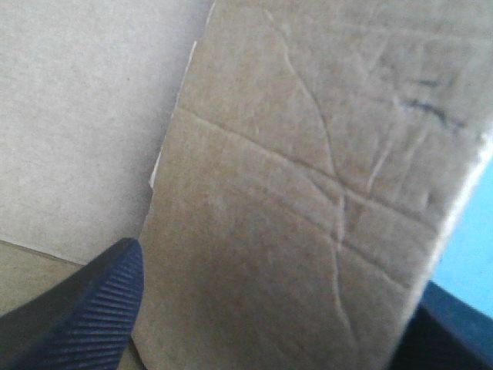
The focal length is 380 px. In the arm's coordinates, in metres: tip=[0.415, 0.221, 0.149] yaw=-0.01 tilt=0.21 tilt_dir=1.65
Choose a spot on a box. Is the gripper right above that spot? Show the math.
Box: pixel (308, 193)
Where the gripper would land: (249, 267)
Gap right in the image ≈ 0.015 m
Gap up in the image ≈ 0.029 m
Image right, in the arm's axes = (cos(yaw), sin(yaw)) = (cos(-0.01), sin(-0.01)) = (1.000, -0.010)
Image up, in the arm's axes = (-sin(yaw), cos(yaw)) = (0.010, 1.000)
Move = gap right · image right + gap up · image up = 0.015 · (1.000, -0.010) + 0.029 · (0.010, 1.000) = (0.015, 0.029) m
New position = tip + move = (0.415, 0.221) + (0.015, 0.029) = (0.430, 0.250) m
Distance to move = √(0.015² + 0.029²) = 0.033 m
Lined up (within 0.02 m)? 0.033 ≥ 0.02, so no
